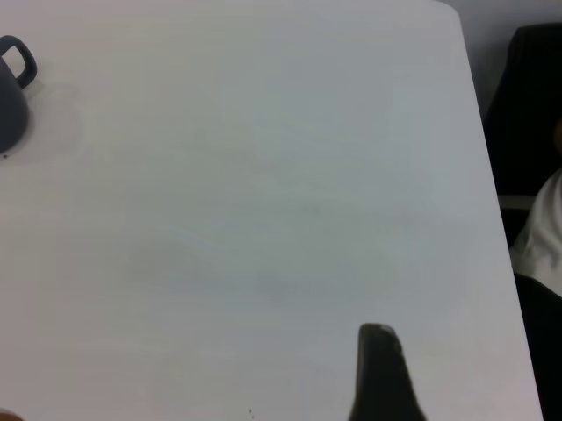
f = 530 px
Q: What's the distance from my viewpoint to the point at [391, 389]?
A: about 0.096 m
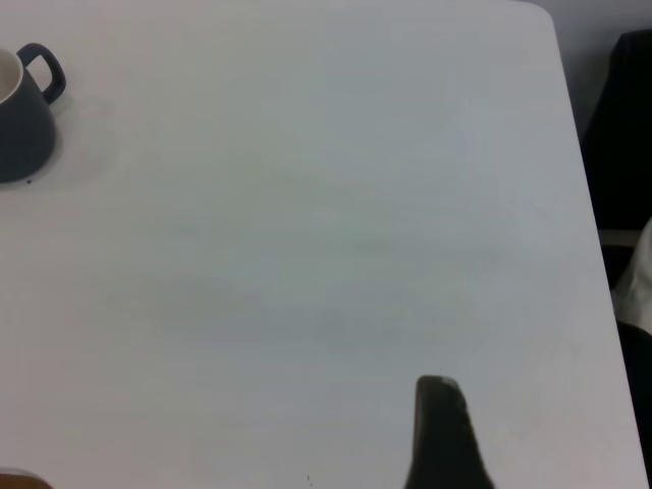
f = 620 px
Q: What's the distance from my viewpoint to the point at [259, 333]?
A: about 0.492 m
